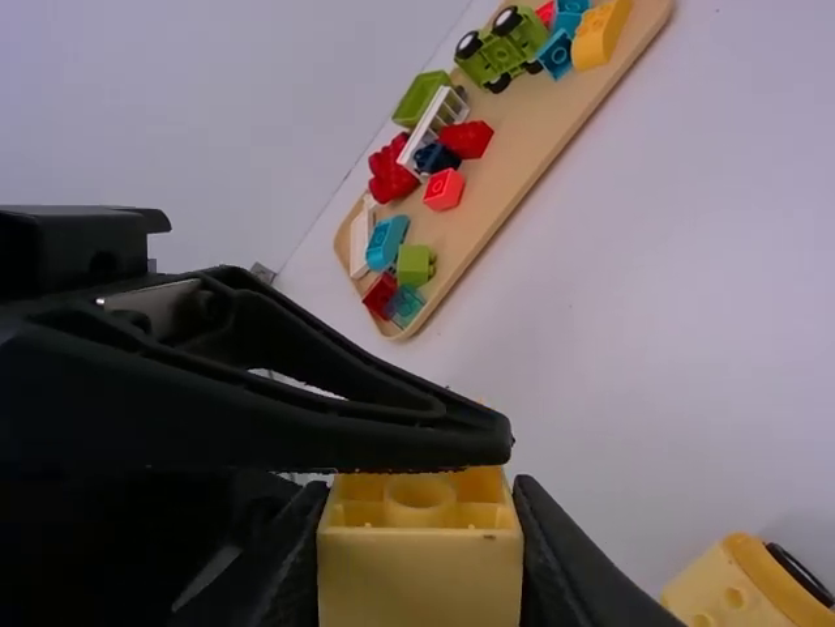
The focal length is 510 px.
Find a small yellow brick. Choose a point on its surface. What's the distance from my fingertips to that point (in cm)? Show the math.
Where the fingertips would meet: pixel (422, 507), depth ≈ 9.5 cm
Small yellow brick: pixel (418, 575), depth ≈ 7.6 cm
Ahead = object depth − fingertip depth = 7.6 − 9.5 = -1.9 cm
Right of the fingertips ≈ -0.1 cm
Down from the fingertips ≈ 0.3 cm
Distance = √(ahead² + right² + down²) = √((-1.9)² + (-0.1)² + 0.3²) = 1.9 cm
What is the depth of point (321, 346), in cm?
10.9
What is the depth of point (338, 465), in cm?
7.9
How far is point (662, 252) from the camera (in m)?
0.32
